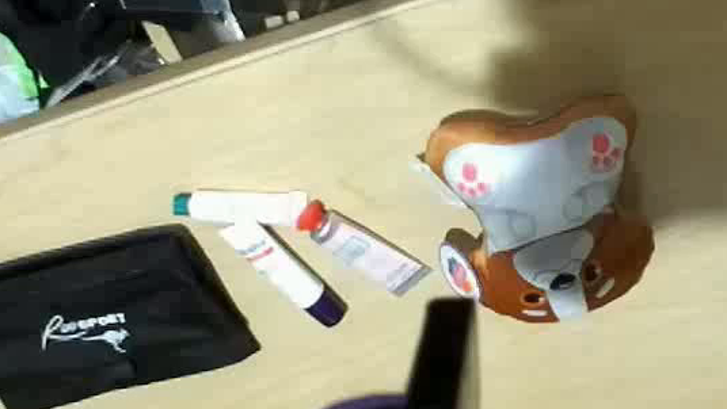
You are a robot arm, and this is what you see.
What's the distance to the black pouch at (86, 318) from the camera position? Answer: Roughly 24.1 in.
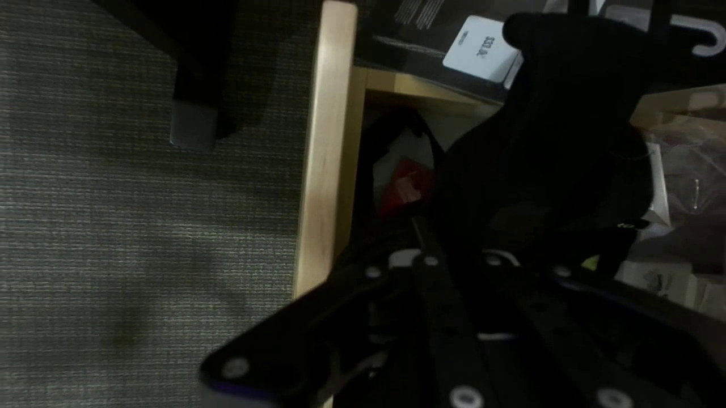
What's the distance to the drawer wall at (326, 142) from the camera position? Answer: Roughly 8.9 in.
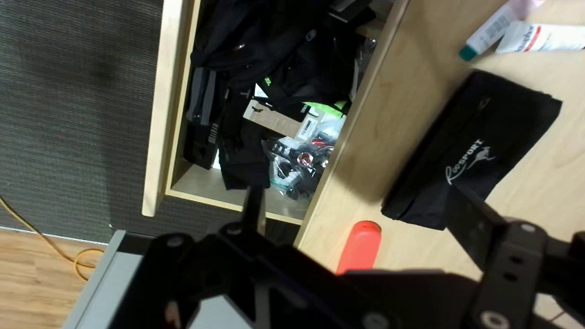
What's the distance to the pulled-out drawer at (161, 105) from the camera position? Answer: Roughly 16.2 in.
